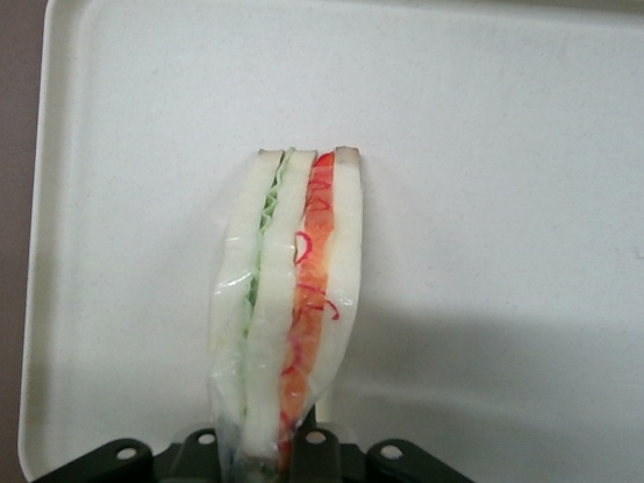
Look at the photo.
Operator: Compare the depth of the point at [269, 226] and the point at [463, 432]. Which is farther?
Robot: point at [463, 432]
Operator: Which has the lower depth value, the point at [427, 171] or the point at [324, 224]?
Robot: point at [324, 224]
Operator: Let me know the depth of the point at [264, 270]. Report lengths in cm.
Robot: 14.9
Operator: How far apart are the point at [463, 432] and the point at [508, 468] in real space, point to point? Report lengths in cm.
Robot: 2.8
